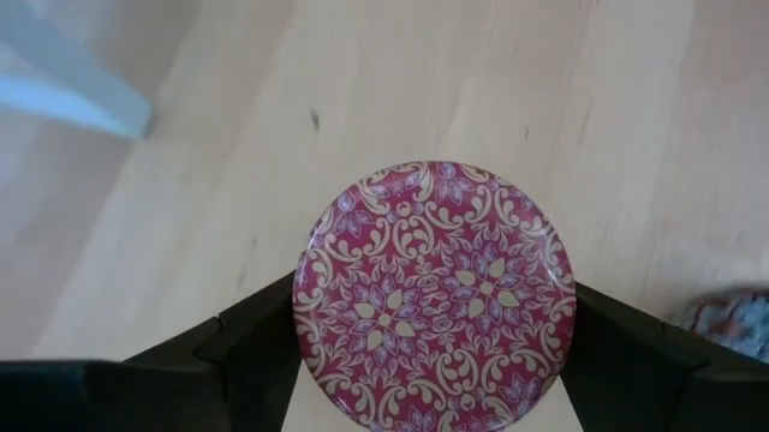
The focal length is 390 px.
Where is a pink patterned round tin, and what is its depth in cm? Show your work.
Position in the image: (436, 301)
Endpoints: (293, 297), (574, 297)
Apparent span = 574 - 293 = 281 px
Physical span: about 6.0 cm
Depth = focal length * physical span / apparent span = 390 * 6.0 / 281 = 8.3 cm
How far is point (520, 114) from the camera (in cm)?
18.1
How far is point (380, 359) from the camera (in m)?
0.08
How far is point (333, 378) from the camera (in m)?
0.08
